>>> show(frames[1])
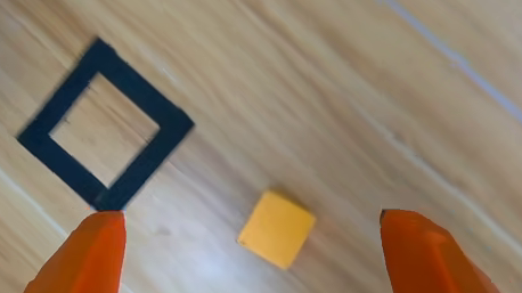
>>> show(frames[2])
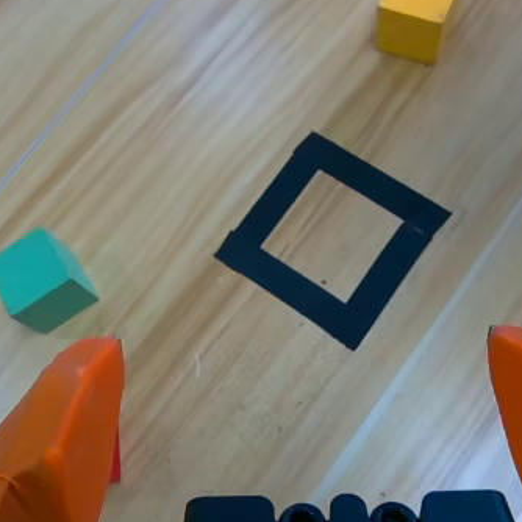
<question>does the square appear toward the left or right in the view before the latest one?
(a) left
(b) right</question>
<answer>a</answer>
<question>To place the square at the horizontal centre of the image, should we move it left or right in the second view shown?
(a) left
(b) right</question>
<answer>a</answer>
